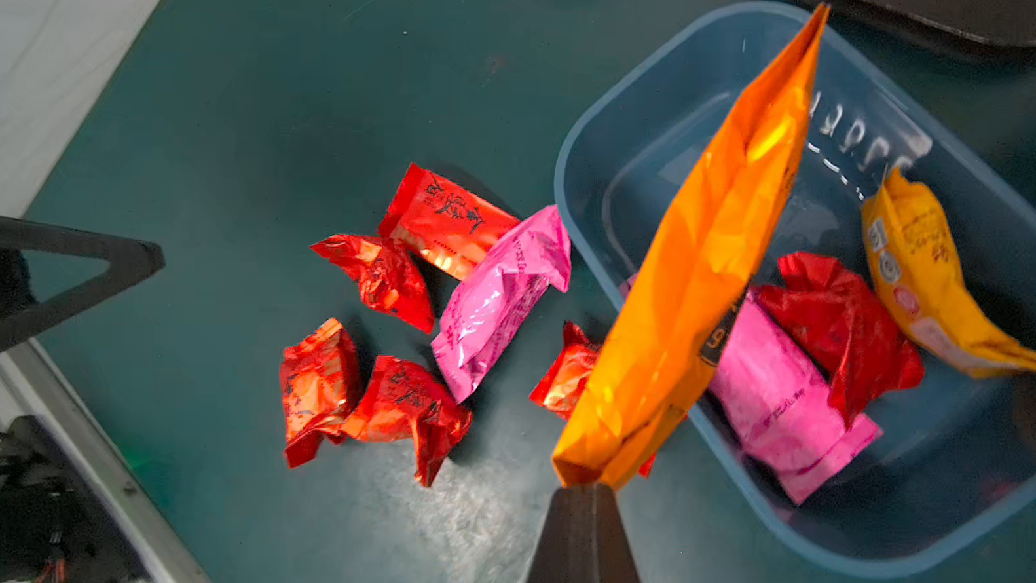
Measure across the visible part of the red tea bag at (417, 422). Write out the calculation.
True size ≈ 6.4 cm
Opposite edges: (367, 389), (453, 446)
Size in the image = √((453 - 367)² + (446 - 389)²) = 103 px
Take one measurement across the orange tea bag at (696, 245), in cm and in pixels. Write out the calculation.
True size ≈ 2.1 cm
Opposite edges: (658, 228), (754, 273)
Size in the image = √((754 - 658)² + (273 - 228)²) = 106 px
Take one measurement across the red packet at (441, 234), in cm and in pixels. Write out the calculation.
True size ≈ 5.4 cm
Opposite edges: (427, 259), (466, 190)
Size in the image = √((466 - 427)² + (259 - 190)²) = 79 px
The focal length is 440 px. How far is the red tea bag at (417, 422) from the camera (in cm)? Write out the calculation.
Depth = focal length · true size / size in the image = 440 · 6.4 / 103 = 27.3 cm
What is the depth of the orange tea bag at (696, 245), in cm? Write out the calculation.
Depth = focal length · true size / size in the image = 440 · 2.1 / 106 = 8.7 cm
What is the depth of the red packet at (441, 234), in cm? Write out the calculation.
Depth = focal length · true size / size in the image = 440 · 5.4 / 79 = 30.1 cm
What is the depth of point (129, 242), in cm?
19.4
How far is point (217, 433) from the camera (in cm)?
35.1
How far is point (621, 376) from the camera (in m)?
0.09
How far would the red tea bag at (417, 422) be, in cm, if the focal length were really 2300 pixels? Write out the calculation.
Depth = focal length · true size / size in the image = 2300 · 6.4 / 103 = 142.9 cm
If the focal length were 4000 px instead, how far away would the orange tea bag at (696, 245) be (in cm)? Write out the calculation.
Depth = focal length · true size / size in the image = 4000 · 2.1 / 106 = 79.2 cm
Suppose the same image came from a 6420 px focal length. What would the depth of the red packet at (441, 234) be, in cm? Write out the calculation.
Depth = focal length · true size / size in the image = 6420 · 5.4 / 79 = 438.8 cm
